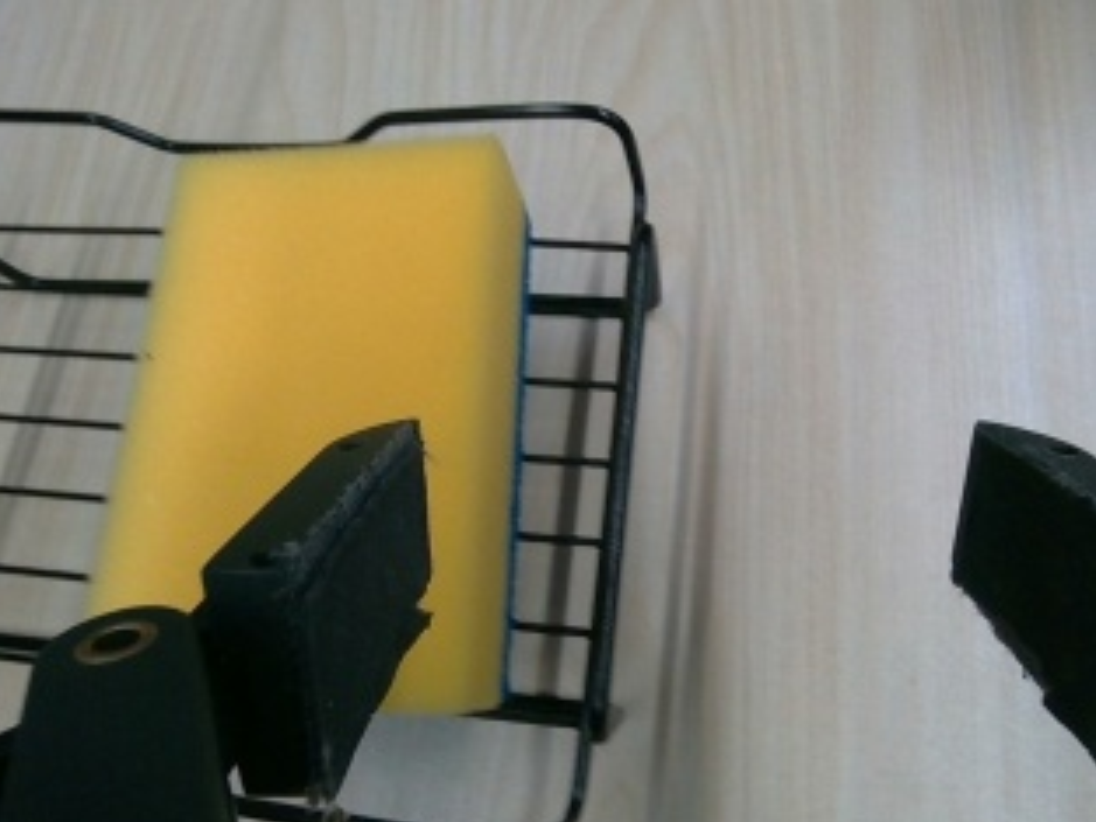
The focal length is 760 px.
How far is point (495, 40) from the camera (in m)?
0.244
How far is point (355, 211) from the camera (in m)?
0.154
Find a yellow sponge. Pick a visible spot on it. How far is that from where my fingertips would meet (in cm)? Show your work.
Where the fingertips would meet: pixel (696, 463), depth ≈ 11.2 cm
Yellow sponge: pixel (334, 323), depth ≈ 14.8 cm
Ahead = object depth − fingertip depth = 14.8 − 11.2 = 3.6 cm
Right of the fingertips ≈ -6.7 cm
Down from the fingertips ≈ -2.5 cm
Distance = √(ahead² + right² + down²) = √(3.6² + (-6.7)² + (-2.5)²) = 8.0 cm
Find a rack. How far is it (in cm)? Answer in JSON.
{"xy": [12, 501], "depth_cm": 21.2}
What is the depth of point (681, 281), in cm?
21.2
